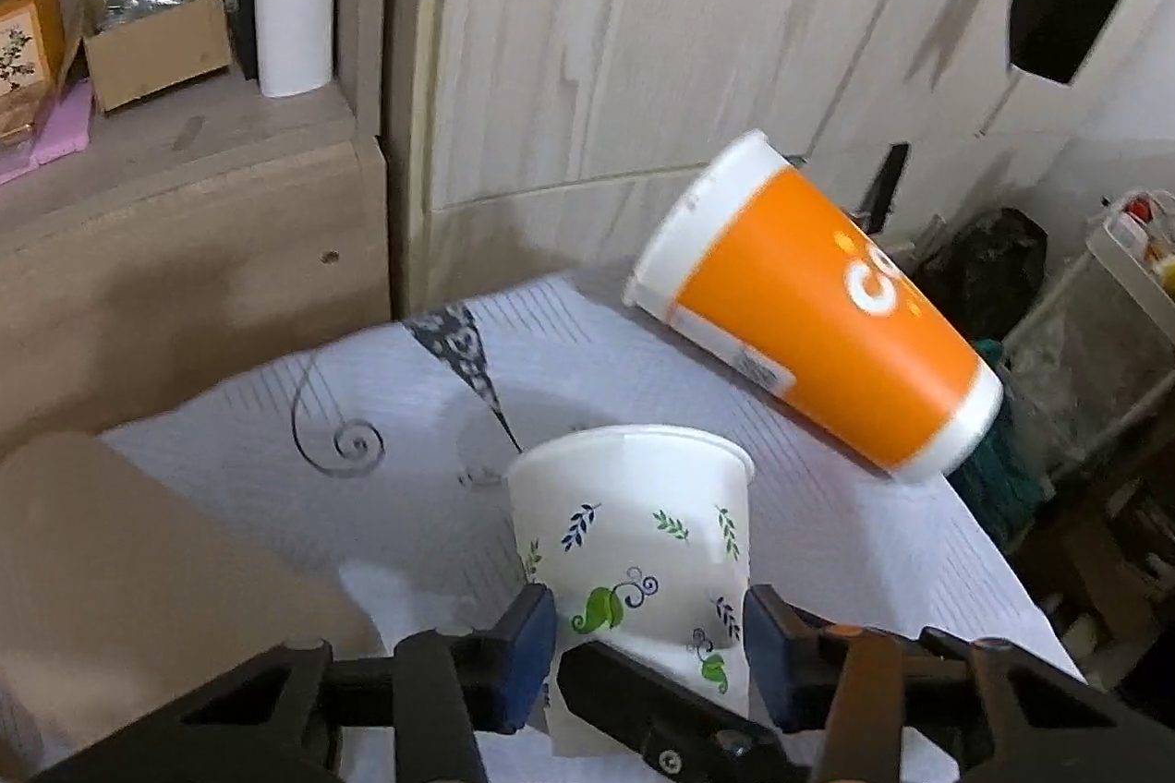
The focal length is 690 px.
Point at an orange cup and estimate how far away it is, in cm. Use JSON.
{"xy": [755, 267], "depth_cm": 22.9}
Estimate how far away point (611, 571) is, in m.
0.154
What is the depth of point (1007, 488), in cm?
82.6
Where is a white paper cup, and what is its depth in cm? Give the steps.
Position in the image: (632, 521)
Edges: (522, 561), (748, 569)
Size in pixels = √((748 - 522)² + (569 - 561)²) = 226 px
Real size ≈ 5.5 cm
Distance from the camera = focal length · real size / size in pixels = 690 · 5.5 / 226 = 16.8 cm
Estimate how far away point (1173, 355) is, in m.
0.689
